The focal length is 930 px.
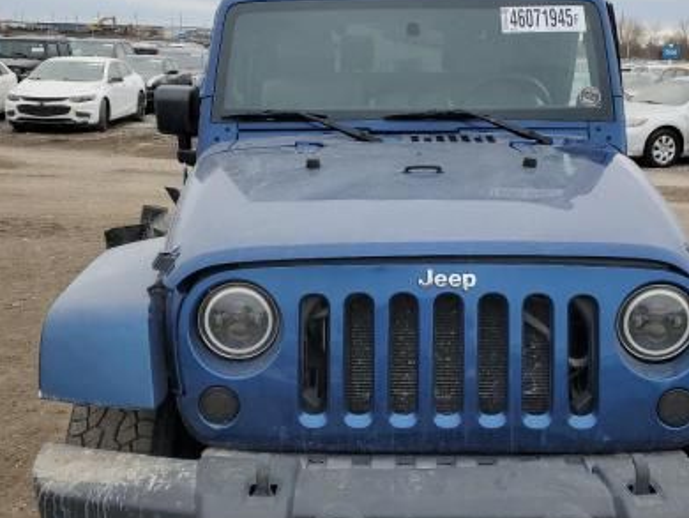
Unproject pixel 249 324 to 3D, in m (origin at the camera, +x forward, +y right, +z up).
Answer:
(2.43, -0.24, -0.17)

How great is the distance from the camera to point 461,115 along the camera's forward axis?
3.60m

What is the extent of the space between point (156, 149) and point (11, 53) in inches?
436

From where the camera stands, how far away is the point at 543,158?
3.28m

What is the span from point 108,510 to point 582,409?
48.3 inches

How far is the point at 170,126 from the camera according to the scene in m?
4.06

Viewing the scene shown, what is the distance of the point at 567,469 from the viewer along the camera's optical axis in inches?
88.4

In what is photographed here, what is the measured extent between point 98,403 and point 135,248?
78cm

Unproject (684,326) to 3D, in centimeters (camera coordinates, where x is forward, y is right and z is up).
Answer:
(239, 90, -18)

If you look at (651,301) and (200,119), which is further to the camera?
(200,119)

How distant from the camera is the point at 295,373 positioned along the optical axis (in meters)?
2.40

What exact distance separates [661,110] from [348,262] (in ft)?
45.4

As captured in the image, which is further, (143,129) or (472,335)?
(143,129)

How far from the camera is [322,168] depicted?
10.3 feet

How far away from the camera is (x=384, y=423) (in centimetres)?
240

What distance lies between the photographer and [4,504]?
385 centimetres

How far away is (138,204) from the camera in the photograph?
1084 cm

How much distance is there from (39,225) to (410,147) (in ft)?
22.7

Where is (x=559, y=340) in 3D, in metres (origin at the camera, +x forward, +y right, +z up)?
(2.35, 0.55, -0.21)

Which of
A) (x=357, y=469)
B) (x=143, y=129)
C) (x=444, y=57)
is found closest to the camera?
(x=357, y=469)

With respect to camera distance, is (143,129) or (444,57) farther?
(143,129)

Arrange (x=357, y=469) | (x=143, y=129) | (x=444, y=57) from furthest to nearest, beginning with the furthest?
(x=143, y=129), (x=444, y=57), (x=357, y=469)

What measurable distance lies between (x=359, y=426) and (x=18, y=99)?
663 inches
